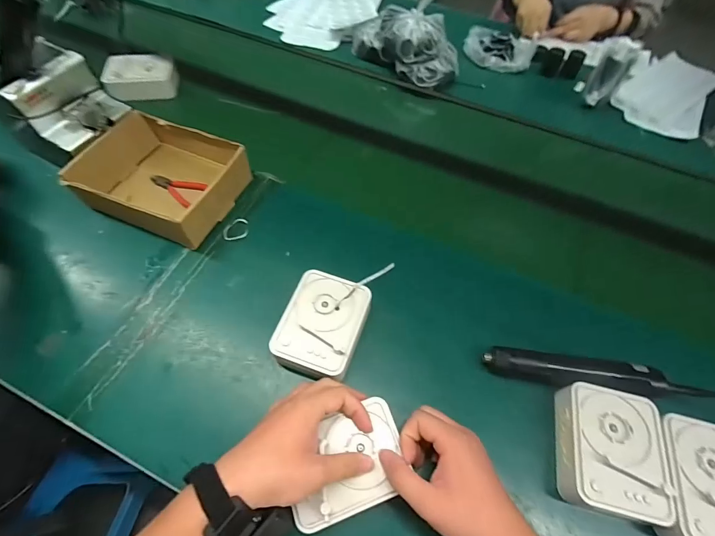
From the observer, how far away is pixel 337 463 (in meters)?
0.344

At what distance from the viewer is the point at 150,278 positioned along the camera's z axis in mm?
527

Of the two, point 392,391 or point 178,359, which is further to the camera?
point 392,391

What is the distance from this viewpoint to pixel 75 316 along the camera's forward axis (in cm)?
49.8

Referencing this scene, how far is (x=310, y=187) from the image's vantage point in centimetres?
66.2

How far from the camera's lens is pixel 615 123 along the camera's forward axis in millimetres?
765

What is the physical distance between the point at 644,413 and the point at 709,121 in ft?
2.600

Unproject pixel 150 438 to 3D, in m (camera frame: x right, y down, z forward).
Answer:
(-0.241, 0.199, 0.421)

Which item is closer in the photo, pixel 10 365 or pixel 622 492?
pixel 622 492

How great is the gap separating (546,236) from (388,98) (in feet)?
1.679

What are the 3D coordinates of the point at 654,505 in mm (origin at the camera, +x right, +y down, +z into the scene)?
(297, 237, 361)

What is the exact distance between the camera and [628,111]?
79.7cm

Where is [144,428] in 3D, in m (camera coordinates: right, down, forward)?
(-0.252, 0.190, 0.427)

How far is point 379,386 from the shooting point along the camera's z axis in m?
0.599

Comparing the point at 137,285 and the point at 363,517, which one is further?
the point at 137,285

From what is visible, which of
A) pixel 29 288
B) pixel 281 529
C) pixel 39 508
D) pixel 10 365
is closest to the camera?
pixel 281 529

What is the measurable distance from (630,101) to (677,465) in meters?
0.773

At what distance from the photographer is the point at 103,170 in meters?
0.570

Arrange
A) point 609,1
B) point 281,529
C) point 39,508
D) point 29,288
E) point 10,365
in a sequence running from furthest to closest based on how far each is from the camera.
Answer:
point 609,1 → point 39,508 → point 29,288 → point 10,365 → point 281,529

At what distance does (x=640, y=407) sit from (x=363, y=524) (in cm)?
33.6

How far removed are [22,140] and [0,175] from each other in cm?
7.6

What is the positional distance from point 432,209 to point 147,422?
0.514 meters

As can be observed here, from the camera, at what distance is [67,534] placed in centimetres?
67.7
